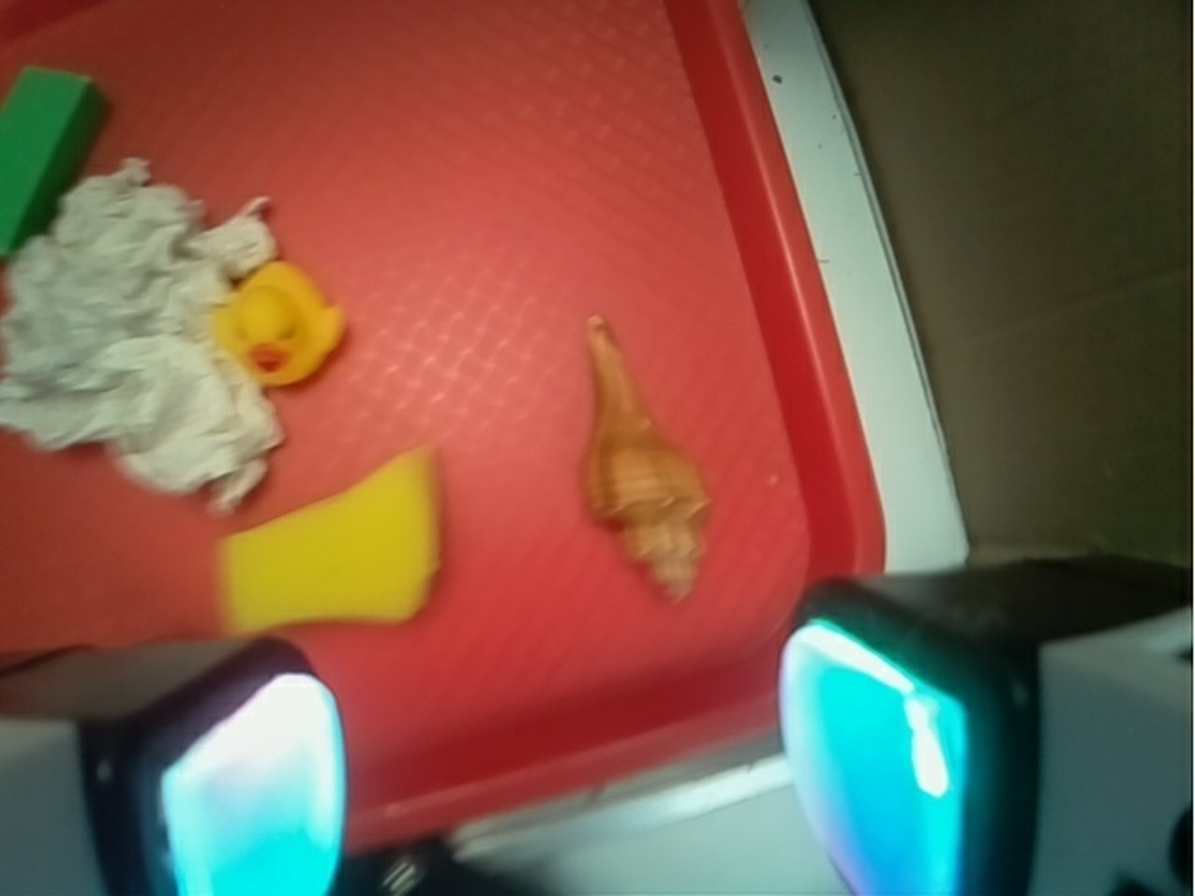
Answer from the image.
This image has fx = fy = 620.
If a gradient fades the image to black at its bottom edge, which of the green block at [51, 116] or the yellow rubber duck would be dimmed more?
the yellow rubber duck
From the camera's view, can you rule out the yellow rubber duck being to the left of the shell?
no
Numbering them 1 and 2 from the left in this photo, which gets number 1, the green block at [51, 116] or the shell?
the green block
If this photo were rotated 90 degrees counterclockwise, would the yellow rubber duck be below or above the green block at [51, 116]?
above
